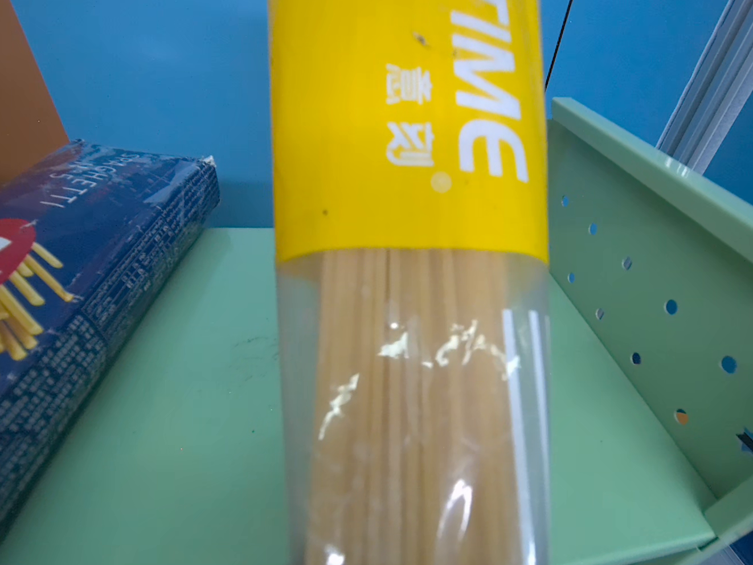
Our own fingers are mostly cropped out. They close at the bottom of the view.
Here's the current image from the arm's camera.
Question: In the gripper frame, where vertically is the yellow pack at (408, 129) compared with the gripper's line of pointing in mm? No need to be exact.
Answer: Up: 85 millimeters.

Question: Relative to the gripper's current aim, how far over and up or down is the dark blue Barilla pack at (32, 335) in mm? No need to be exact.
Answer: Left: 116 millimeters; up: 30 millimeters.

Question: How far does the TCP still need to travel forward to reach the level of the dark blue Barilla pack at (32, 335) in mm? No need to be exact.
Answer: 42 millimeters.

